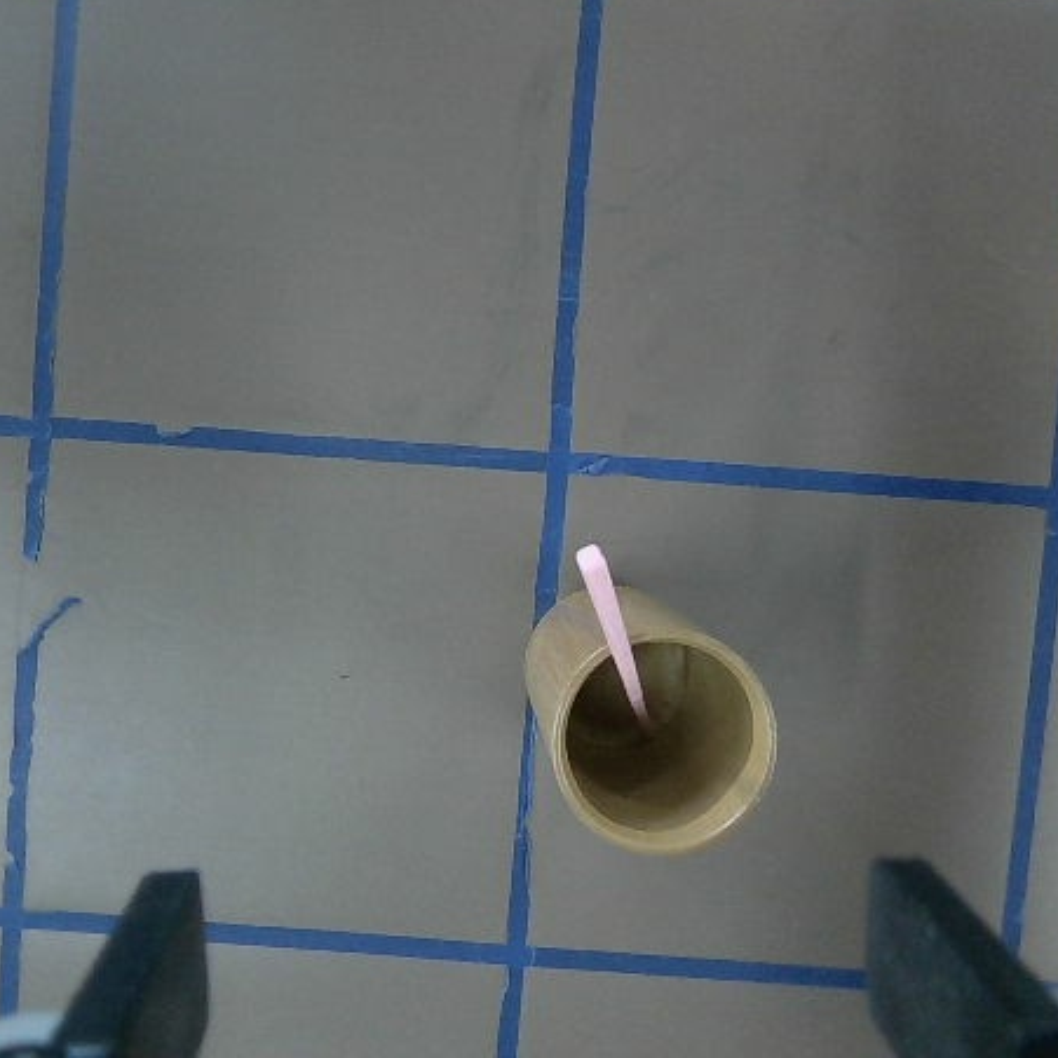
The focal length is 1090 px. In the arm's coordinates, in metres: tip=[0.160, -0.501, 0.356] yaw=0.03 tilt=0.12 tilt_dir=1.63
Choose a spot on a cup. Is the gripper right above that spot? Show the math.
Cup: at (665, 789)
Going straight down, the gripper lands at: (480, 626)
Offset right in the image ≈ 0.071 m
Offset up in the image ≈ -0.058 m
Image right, in the arm's axes = (cos(yaw), sin(yaw)) = (cos(0.03), sin(0.03)) = (1.000, 0.030)
Image up, in the arm's axes = (-sin(yaw), cos(yaw)) = (-0.030, 1.000)
Move = offset right × image right + offset up × image up = 0.071 × (1.000, 0.030) + (-0.058) × (-0.030, 1.000) = (0.073, -0.056) m
Goal = tip + move = (0.160, -0.501) + (0.073, -0.056) = (0.233, -0.557) m
Length of the move = √(0.073² + (-0.056)²) = 0.092 m
Lined up (within 0.02 m)? 0.092 ≥ 0.02, so no
